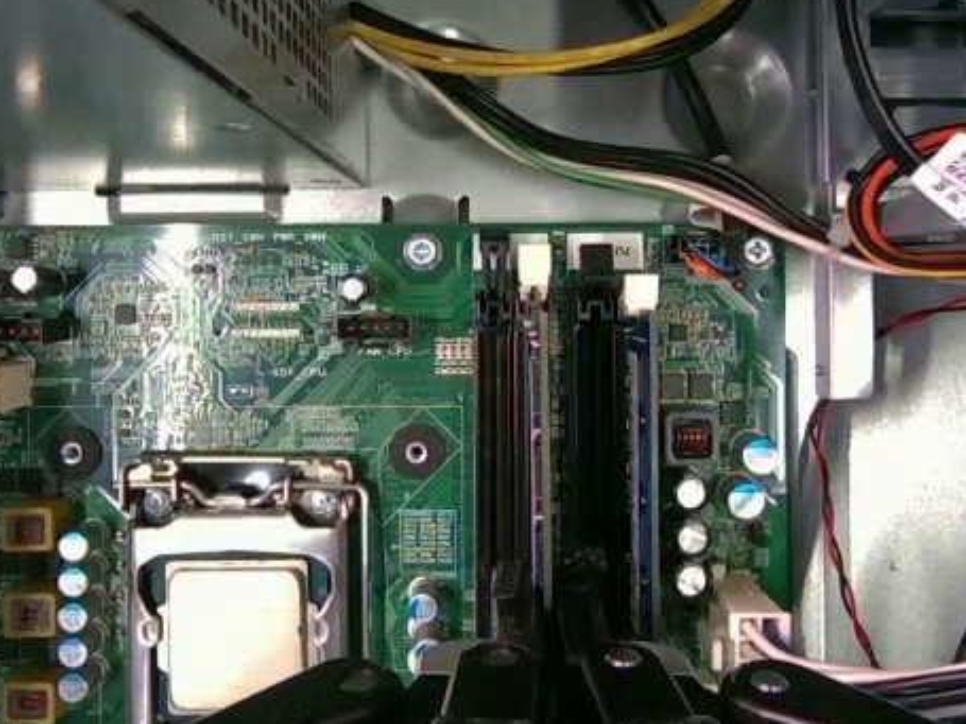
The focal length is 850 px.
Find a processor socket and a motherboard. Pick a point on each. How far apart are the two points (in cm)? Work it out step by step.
Processor socket: at (249, 546), depth ≈ 17.6 cm
Motherboard: at (145, 472), depth ≈ 17.9 cm
Offset across the image ≈ 2.7 cm
Depth offset = 17.9 - 17.6 = 0.3 cm
Total distance = √(offset across the image² + depth offset²) = √(2.7² + 0.3²) = 2.7 cm
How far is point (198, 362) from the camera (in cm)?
18.2
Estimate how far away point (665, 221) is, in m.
0.18
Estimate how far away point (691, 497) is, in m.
0.17
